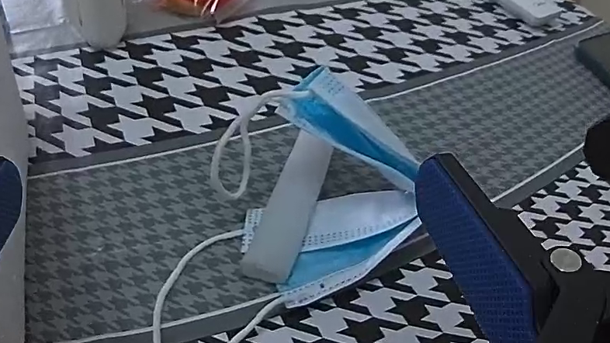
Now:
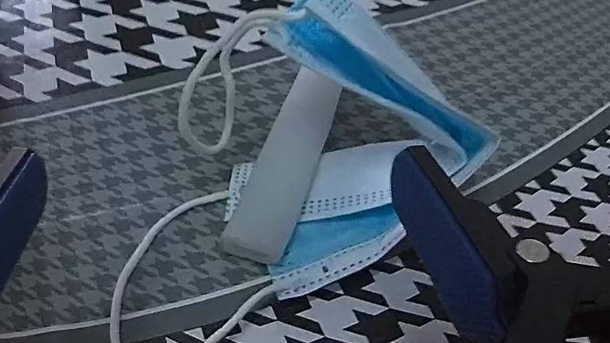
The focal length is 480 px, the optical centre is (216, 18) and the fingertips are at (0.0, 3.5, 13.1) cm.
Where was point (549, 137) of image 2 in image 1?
[503, 188]
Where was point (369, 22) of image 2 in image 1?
[356, 99]
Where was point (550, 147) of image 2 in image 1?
[503, 196]
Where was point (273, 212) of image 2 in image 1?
[280, 244]
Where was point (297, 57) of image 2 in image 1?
[301, 125]
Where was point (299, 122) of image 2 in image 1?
[300, 175]
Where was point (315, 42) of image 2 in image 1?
[314, 114]
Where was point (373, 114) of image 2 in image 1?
[357, 171]
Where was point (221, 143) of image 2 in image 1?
[239, 192]
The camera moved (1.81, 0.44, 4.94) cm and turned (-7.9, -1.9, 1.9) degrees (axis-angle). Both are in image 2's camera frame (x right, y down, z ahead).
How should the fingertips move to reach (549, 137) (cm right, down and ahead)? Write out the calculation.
Same point in image 1: (503, 188)
Lens distortion: too large to triangulate
Estimated depth ≈ 17.3 cm
Right of the camera ≈ 15.0 cm
Down from the camera ≈ 5.4 cm
From the fingertips = (right, down, depth) − fingertips = (15.0, 5.4, 17.3) − (0.0, 3.5, 13.1) = (15.0, 1.9, 4.2) cm
If I closed now, would that point be between the fingertips? no
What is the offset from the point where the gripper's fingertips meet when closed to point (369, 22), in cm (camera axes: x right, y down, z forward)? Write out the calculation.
Same point in image 1: (356, 99)
Lens distortion: small
Corrected for the turn = (356, 99) rotated by (7.9, 1.9, -1.9) degrees = (373, 28)
Parallax in y = 28 − 22 = 6 px, too small to triangulate
Estimated depth ≈ 15.9 cm
Right of the camera ≈ 5.3 cm
Down from the camera ≈ 0.1 cm
From the fingertips = (right, down, depth) − fingertips = (5.3, 0.1, 15.9) − (0.0, 3.5, 13.1) = (5.3, -3.4, 2.8) cm
If I closed now, would that point be between the fingertips? no
